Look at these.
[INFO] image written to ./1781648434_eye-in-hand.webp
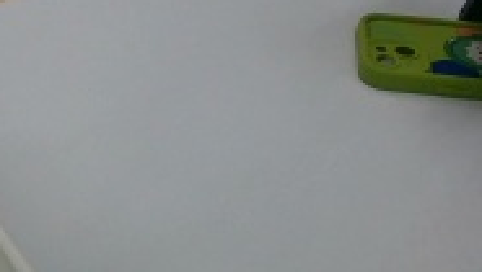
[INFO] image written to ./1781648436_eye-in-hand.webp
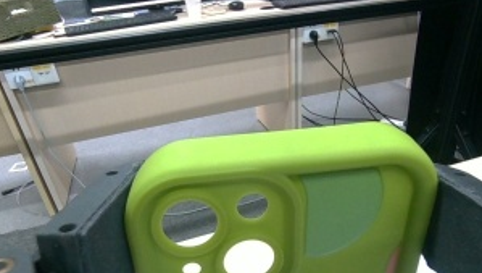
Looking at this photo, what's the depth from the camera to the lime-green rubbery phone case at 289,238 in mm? 85 millimetres
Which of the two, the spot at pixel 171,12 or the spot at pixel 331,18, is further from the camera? the spot at pixel 171,12
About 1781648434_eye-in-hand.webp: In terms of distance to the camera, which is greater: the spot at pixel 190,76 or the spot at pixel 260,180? the spot at pixel 190,76
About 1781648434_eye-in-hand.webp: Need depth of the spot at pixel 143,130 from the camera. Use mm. 308 millimetres
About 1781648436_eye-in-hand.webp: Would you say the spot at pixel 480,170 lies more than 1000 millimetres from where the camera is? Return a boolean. false
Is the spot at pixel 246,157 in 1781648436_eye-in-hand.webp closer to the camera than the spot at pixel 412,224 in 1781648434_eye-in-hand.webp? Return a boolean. true
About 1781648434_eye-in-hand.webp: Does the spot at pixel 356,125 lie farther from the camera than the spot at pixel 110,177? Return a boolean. true
